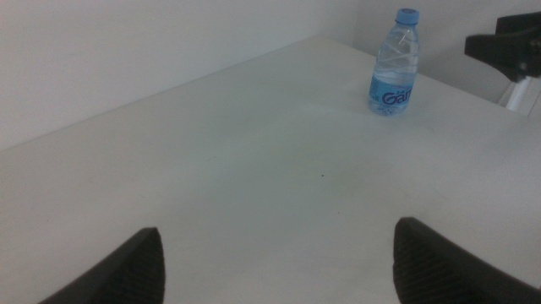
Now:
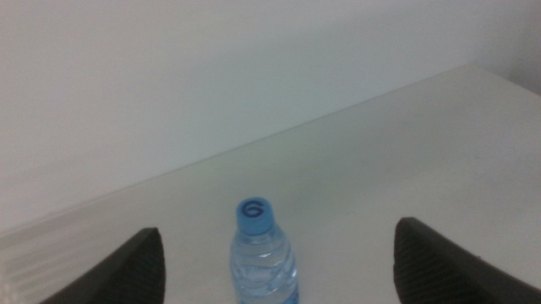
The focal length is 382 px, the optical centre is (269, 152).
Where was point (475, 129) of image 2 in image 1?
[319, 85]
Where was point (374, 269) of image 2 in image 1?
[232, 201]
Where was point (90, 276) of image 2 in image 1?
on the gripper
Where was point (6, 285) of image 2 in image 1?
out of view
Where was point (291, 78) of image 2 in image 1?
[144, 41]
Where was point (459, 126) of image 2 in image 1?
[306, 84]
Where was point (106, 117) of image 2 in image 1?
out of view
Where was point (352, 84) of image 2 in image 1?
[208, 51]
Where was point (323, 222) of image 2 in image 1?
[186, 171]
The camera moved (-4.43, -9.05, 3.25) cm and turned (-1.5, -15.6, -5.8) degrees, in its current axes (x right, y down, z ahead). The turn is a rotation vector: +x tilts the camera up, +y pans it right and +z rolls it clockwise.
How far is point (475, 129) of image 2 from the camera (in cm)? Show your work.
In image 1: (319, 85)
Lens distortion: small
Without the rotation = (319, 85) rotated by (1.5, 15.6, 5.8) degrees = (440, 80)
Parallax in y = 80 - 129 = -49 px
Pixels from centre = 80 - 152 = -72 px
Depth = (focal length × move down - pixels from centre × move ahead) / parallax = (382 × (-9.05) - (-72) × 3.25) / (-49) = (-3457.1 - (-234)) / (-49) = -3223.1 / (-49) = 65.8 cm
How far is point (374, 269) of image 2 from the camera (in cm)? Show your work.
In image 1: (232, 201)
Lens distortion: small
Without the rotation = (232, 201) rotated by (1.5, 15.6, 5.8) degrees = (332, 193)
Parallax in y = 193 - 269 = -76 px
Pixels from centre = 193 - 152 = 41 px
Depth = (focal length × move down - pixels from centre × move ahead) / parallax = (382 × (-9.05) - 41 × 3.25) / (-76) = (-3457.1 - 133.25) / (-76) = -3590.35 / (-76) = 47.2 cm
